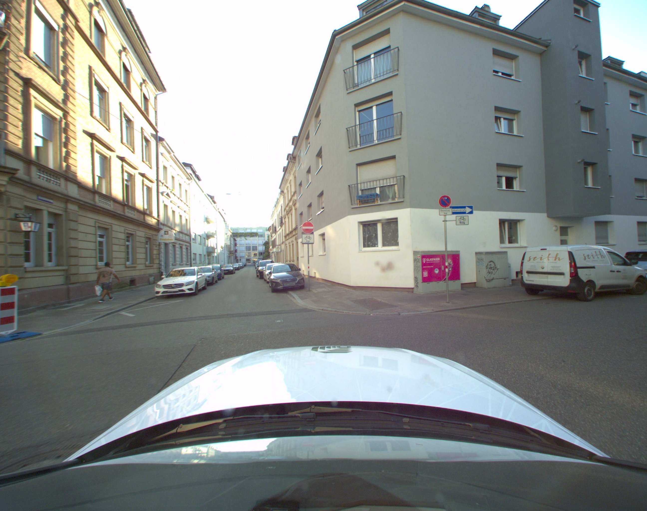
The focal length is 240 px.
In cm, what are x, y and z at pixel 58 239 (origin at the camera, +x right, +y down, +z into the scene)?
(-1119, -60, 1006)

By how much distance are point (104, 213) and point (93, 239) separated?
1.64 meters

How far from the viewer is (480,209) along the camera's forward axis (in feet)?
36.3

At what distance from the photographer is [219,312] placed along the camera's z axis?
311 inches

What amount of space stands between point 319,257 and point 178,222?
1877cm

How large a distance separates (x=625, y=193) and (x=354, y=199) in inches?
664

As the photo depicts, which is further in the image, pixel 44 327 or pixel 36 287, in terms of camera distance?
pixel 36 287

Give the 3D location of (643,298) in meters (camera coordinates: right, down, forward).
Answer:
(9.91, 1.37, 7.60)

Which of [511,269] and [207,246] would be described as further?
[207,246]

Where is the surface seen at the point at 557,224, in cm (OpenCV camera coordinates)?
(1187, -149, 1255)

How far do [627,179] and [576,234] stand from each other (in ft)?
19.7

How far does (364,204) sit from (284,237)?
80.8 feet

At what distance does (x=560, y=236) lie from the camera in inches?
495

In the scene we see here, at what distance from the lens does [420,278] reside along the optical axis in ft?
31.0

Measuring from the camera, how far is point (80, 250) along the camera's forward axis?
1098 centimetres

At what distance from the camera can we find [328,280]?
47.4 feet

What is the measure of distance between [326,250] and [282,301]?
23.6ft

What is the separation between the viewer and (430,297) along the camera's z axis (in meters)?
8.84

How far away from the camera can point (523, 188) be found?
1200 cm

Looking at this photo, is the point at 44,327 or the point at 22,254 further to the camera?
the point at 22,254

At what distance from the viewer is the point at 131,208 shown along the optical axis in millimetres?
15660

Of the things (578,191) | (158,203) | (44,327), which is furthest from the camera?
(158,203)

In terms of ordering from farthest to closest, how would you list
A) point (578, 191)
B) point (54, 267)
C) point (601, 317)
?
point (578, 191) > point (54, 267) > point (601, 317)
